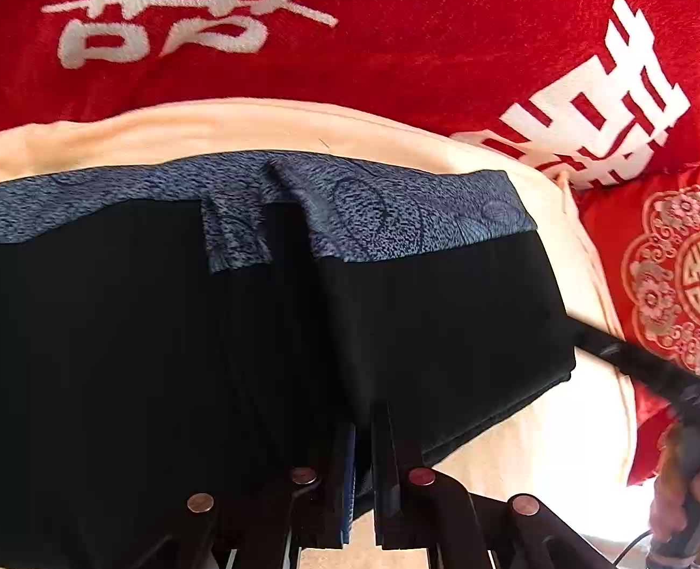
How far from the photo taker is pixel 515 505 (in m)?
0.06

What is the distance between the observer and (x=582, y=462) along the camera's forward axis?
26.5 centimetres

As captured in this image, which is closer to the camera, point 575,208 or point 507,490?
point 507,490

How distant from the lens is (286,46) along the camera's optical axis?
0.16 metres

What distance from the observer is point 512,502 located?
0.06 meters

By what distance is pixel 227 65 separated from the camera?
160 millimetres

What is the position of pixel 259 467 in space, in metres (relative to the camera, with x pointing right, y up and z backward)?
(-0.036, -0.070, -0.110)

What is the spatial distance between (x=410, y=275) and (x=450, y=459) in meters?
0.12

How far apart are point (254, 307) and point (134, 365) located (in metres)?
0.06

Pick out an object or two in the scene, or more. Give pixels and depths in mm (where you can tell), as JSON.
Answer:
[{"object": "red blanket", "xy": [362, 45], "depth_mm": 171}, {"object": "peach towel", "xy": [254, 125], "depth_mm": 193}, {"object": "blue-grey patterned waistband", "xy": [405, 211], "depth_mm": 159}, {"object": "red embroidered cushion", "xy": [678, 276]}]

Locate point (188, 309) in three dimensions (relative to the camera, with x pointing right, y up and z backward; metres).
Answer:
(-0.066, -0.009, -0.124)

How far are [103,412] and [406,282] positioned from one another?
14.6 centimetres

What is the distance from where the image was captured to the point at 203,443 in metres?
0.11

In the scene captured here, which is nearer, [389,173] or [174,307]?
[174,307]

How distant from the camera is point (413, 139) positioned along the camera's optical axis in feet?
0.83

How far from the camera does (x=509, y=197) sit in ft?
0.70

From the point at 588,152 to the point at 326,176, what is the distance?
361 millimetres

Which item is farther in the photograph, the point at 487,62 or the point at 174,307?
the point at 487,62
